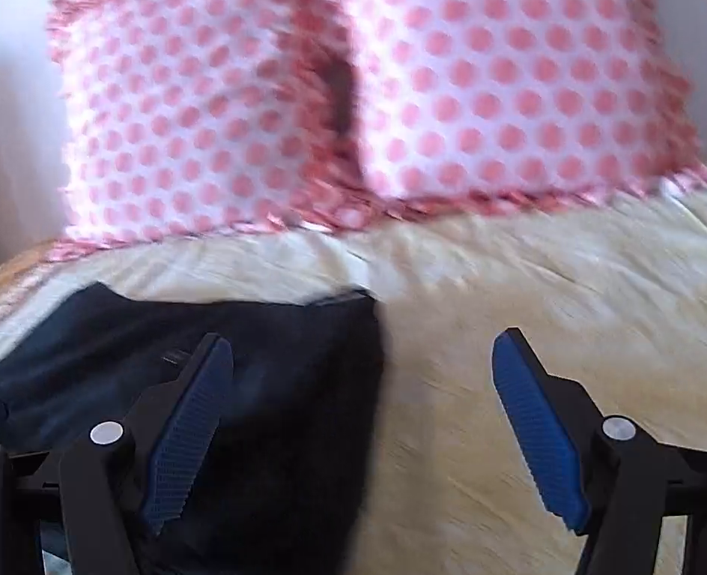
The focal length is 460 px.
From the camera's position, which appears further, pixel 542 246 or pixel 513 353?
pixel 542 246

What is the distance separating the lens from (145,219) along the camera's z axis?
1.849ft

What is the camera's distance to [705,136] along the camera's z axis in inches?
20.90

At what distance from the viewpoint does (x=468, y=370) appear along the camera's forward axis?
0.26 m

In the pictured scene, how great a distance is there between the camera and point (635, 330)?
245mm

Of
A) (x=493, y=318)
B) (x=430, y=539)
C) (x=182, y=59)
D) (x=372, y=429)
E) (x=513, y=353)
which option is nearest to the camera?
(x=513, y=353)

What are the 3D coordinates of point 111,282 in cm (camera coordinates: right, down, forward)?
(-26.5, 0.1, 46.0)

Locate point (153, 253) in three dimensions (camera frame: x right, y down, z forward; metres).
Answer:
(-0.240, -0.035, 0.520)

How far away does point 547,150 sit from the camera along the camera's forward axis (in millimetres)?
414

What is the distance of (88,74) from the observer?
0.53 meters

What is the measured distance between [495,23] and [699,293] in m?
0.31

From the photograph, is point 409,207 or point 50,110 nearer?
point 409,207

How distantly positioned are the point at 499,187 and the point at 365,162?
154 mm

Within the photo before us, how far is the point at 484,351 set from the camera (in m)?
0.27

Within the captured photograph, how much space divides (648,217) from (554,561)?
343 millimetres

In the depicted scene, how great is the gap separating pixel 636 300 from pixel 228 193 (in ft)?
1.44

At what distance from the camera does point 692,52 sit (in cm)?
47.3

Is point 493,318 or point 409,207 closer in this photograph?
point 493,318

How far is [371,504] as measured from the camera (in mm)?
191

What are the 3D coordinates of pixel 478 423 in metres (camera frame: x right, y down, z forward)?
(0.061, 0.069, 0.220)

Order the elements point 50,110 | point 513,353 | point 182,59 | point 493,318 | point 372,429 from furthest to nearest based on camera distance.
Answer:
1. point 50,110
2. point 182,59
3. point 493,318
4. point 372,429
5. point 513,353

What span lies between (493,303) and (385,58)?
290 millimetres

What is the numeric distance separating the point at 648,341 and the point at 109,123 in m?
0.64
